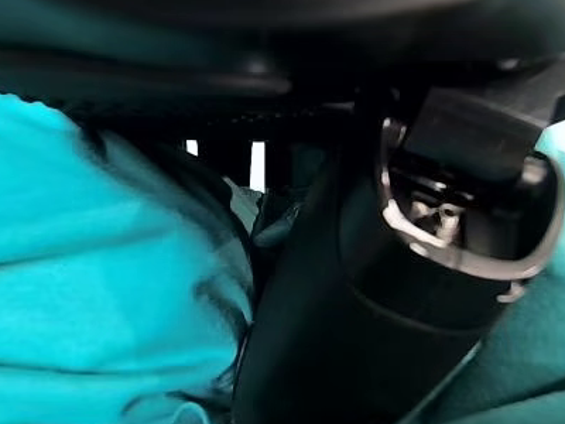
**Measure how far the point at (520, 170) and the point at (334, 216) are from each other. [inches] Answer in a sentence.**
Between the point at (520, 170) and the point at (334, 216), the distance is 1.1 inches.

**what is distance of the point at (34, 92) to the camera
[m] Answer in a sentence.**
The point at (34, 92) lies at roughly 0.067 meters from the camera.

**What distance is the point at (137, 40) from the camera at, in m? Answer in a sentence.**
Looking through the camera, the point at (137, 40) is about 0.053 meters away.

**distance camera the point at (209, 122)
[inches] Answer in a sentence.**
The point at (209, 122) has a depth from the camera of 3.2 inches.

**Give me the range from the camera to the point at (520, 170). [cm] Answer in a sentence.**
The point at (520, 170) has a depth from the camera of 6.5 centimeters.

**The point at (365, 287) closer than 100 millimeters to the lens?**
Yes.

